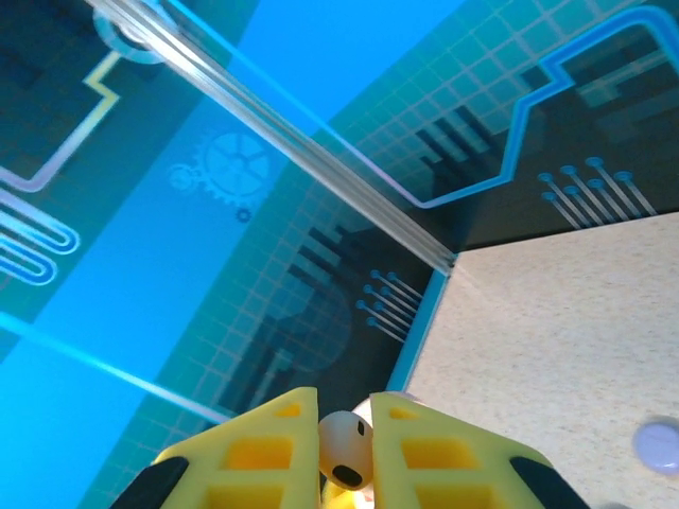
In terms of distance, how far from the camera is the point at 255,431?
7.2 centimetres

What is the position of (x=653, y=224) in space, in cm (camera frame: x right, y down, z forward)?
(43.9, -4.9, 57.9)

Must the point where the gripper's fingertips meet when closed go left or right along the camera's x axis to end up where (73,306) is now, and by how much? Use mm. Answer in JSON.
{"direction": "left", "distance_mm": 402}

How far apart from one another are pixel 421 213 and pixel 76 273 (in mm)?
627

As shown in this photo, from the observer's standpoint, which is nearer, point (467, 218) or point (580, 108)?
point (580, 108)

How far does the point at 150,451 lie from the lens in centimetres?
64.3

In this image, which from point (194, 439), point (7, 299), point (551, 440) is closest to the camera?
point (194, 439)

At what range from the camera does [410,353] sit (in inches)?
34.04

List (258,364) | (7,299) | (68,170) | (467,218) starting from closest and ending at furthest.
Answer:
(7,299)
(68,170)
(258,364)
(467,218)

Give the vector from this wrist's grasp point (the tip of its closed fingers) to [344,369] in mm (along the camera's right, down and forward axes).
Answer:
(5, 185, 730)

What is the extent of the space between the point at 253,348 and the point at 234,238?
0.20m

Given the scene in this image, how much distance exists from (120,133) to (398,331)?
0.65 meters

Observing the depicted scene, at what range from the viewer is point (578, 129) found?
53.2cm

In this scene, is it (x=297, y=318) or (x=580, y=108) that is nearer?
(x=580, y=108)

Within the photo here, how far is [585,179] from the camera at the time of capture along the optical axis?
23.38 inches

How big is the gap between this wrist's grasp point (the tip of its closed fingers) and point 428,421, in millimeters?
24

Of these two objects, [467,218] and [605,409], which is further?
[467,218]

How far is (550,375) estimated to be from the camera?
575 mm

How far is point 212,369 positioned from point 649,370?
2.042 ft

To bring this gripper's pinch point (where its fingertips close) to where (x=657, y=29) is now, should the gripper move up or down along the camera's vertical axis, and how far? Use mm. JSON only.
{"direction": "up", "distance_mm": 258}

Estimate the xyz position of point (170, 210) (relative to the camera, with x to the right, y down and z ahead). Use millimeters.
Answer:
(-289, -82, 700)

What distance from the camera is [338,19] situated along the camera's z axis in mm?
553

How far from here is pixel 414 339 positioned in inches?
34.79

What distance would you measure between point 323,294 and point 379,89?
391 millimetres

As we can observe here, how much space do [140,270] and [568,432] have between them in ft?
2.15

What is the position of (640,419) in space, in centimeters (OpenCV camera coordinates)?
(33.4, 17.9, 45.9)

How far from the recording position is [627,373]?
19.52 inches
